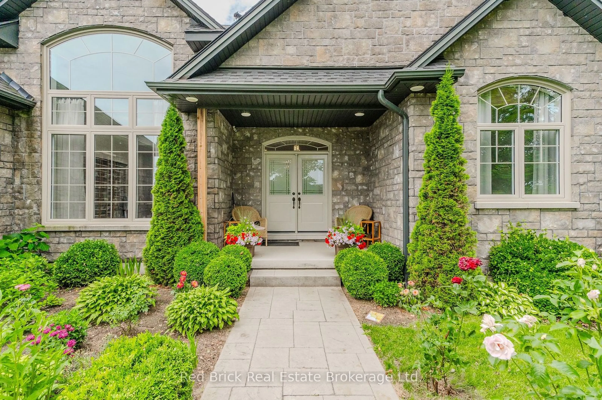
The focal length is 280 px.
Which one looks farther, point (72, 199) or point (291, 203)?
point (291, 203)

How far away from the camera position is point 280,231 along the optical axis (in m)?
6.86

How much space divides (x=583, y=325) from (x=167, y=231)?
5.73 metres

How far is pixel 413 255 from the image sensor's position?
3836 mm

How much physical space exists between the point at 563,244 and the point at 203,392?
4.75 metres

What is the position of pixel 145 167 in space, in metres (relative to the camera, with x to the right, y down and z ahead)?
(-2.98, -0.62, 5.32)

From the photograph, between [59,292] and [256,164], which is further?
[256,164]

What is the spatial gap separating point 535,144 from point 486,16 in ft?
6.98

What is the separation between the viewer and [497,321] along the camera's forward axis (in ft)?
5.64

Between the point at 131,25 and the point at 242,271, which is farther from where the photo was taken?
the point at 131,25

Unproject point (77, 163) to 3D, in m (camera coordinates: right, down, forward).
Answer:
(-4.20, -0.69, 5.22)

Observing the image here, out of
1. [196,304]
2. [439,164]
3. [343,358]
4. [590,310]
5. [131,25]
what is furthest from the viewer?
[131,25]

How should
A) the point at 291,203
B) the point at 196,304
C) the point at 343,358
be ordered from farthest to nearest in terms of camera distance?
the point at 291,203, the point at 196,304, the point at 343,358

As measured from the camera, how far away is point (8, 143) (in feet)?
16.1

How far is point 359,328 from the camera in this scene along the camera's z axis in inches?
123

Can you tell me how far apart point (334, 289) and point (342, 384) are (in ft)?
6.85

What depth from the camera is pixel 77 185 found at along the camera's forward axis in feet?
17.2

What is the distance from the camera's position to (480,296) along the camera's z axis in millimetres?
3240

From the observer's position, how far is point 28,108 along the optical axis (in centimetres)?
503

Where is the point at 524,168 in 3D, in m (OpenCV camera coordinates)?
(3.53, -0.49, 4.38)

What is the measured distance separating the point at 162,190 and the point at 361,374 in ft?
12.4

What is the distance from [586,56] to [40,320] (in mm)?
7107

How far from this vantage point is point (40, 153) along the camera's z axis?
5.08 metres
